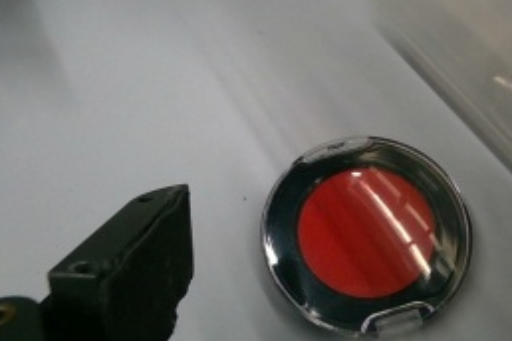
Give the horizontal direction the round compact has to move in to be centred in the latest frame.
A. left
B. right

A.

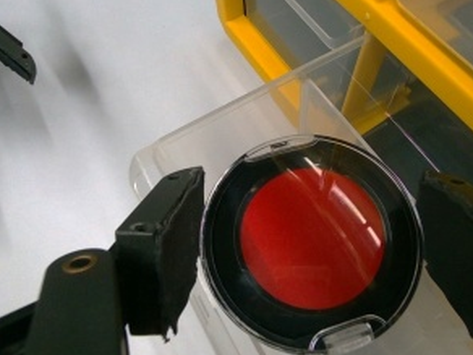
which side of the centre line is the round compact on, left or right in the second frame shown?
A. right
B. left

A.

